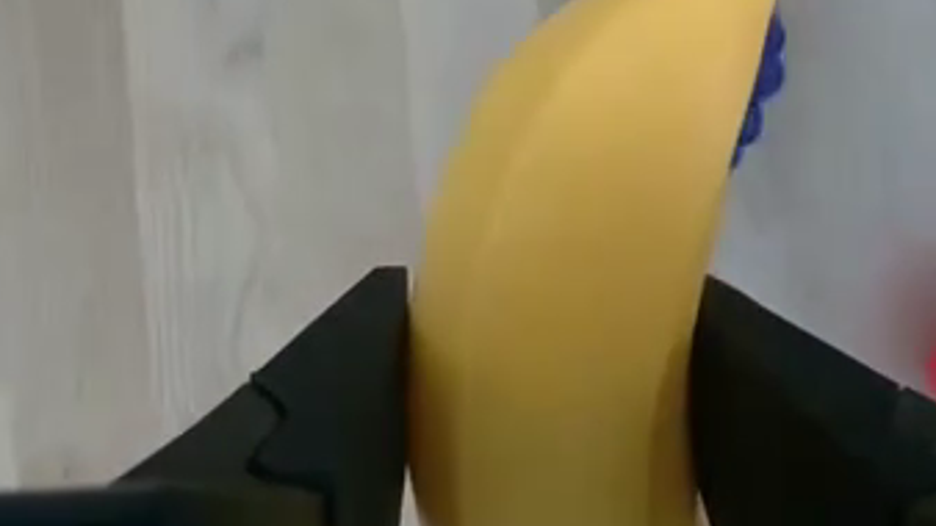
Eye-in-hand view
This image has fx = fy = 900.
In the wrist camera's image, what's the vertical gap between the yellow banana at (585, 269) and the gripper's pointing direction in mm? up 17
